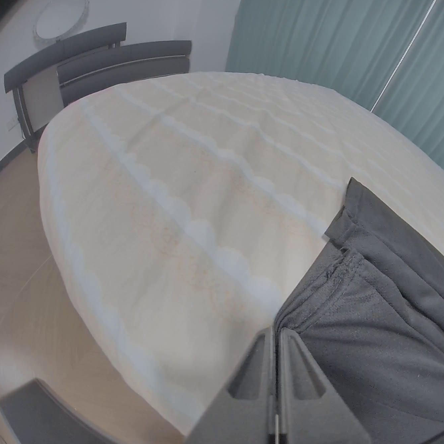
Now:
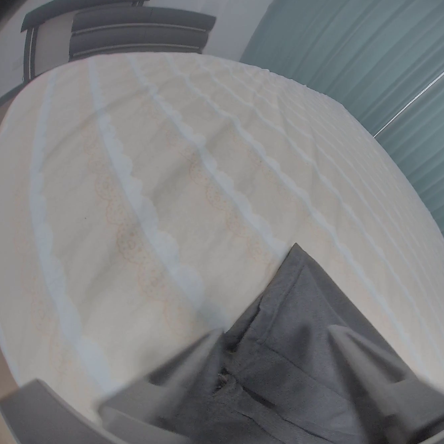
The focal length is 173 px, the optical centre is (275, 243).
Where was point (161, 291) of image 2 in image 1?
[276, 211]
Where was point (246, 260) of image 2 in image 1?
[322, 193]
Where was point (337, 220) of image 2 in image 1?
[369, 170]
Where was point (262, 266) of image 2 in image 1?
[333, 196]
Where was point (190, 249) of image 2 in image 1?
[284, 187]
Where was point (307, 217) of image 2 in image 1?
[348, 169]
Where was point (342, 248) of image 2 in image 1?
[380, 188]
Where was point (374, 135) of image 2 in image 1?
[371, 110]
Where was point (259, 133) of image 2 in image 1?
[289, 119]
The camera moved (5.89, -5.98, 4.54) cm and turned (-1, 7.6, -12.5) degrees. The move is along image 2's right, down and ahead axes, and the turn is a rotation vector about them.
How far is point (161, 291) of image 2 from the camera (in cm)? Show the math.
In image 1: (276, 211)
Lens distortion: too large to triangulate
Depth ≈ 9.4 cm
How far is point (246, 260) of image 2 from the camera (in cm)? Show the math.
In image 1: (322, 193)
Lens distortion: small
Without the rotation = (322, 193) rotated by (1, -7.6, 12.5) degrees = (308, 200)
Shift in x = 308 − 246 = 62 px
Pixels from centre = 308 − 275 = 33 px
Depth = (focal length × move right − pixels from centre × move ahead) / shift = (173 × 5.89 − 33 × 4.54) / 62 = (1018.97 − 149.82) / 62 = 869.15 / 62 = 14.0 cm
